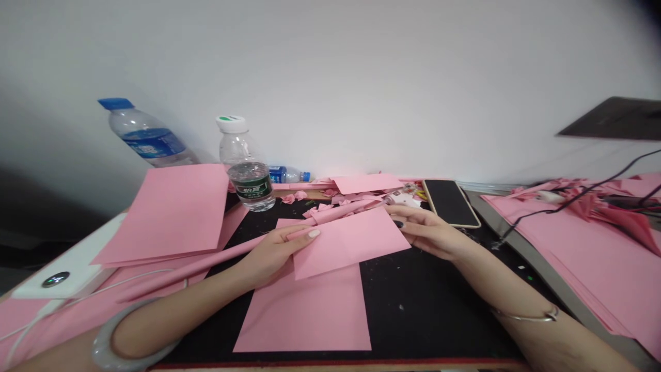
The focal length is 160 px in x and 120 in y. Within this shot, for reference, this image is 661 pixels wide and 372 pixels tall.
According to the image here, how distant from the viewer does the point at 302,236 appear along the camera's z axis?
0.743 ft

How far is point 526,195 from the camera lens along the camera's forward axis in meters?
0.395

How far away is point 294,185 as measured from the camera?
0.384 meters

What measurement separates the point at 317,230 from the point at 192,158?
0.336 m

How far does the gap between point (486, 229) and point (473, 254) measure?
18.7 cm

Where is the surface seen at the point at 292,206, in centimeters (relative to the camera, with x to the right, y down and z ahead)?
(-8.2, 5.9, 35.5)

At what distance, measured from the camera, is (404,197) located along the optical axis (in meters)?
0.362

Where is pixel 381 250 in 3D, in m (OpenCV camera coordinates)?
(0.063, 0.105, 0.200)

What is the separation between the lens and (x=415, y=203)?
0.358 meters

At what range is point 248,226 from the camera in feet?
1.008

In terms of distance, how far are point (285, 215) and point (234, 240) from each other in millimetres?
101

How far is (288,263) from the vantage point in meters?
0.235

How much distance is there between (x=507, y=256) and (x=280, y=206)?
43.7 cm

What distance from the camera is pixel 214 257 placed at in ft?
0.774

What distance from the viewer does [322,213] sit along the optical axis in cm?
30.9

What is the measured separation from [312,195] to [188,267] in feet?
0.848

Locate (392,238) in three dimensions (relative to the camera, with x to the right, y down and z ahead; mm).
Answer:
(78, 88, 206)
